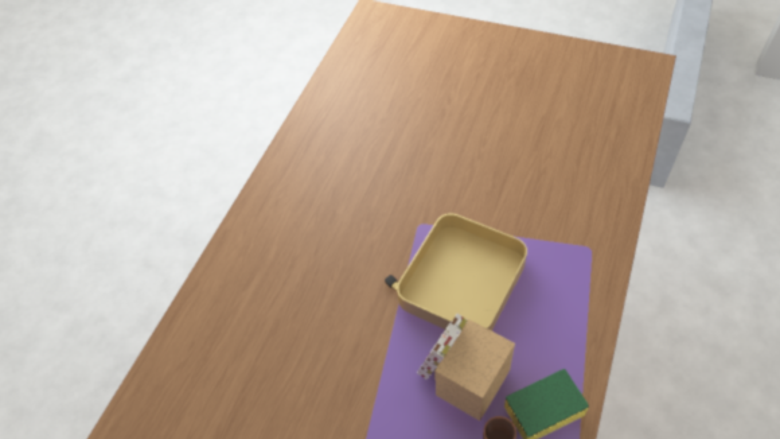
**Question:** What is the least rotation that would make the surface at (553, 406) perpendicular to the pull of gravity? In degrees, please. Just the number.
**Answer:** 0

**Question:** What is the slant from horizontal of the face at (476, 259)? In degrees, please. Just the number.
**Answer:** 0

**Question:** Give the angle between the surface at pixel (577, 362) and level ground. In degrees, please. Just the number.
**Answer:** 2

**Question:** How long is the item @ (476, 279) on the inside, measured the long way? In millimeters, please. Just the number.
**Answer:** 199

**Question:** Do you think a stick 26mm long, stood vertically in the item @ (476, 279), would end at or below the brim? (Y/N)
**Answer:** Y.

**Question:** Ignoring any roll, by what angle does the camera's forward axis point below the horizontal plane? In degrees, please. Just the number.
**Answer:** 54

